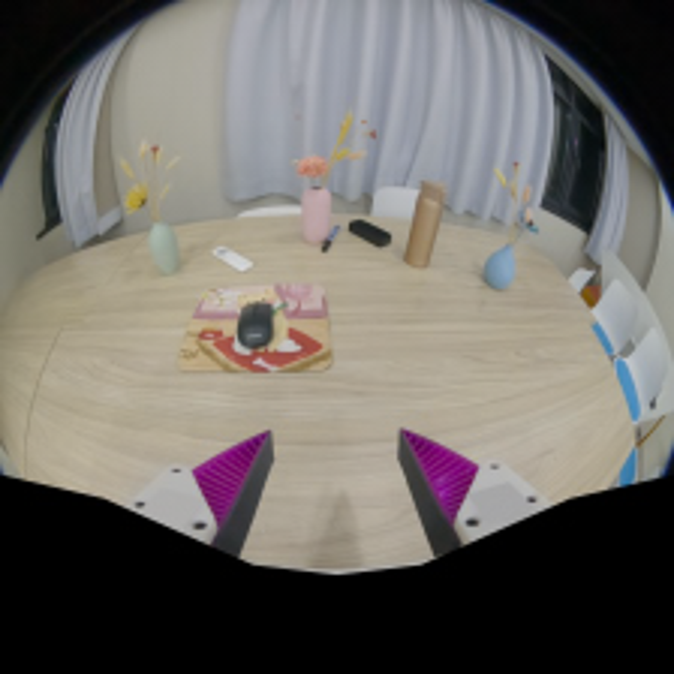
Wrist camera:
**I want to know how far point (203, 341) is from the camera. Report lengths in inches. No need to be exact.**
16 inches

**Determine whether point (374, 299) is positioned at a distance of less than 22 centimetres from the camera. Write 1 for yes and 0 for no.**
0

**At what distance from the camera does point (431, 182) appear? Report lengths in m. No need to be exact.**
0.47 metres

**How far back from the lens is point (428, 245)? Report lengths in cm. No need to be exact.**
57 centimetres

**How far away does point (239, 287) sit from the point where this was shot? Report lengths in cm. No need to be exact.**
51 centimetres

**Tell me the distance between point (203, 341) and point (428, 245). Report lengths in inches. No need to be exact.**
20 inches

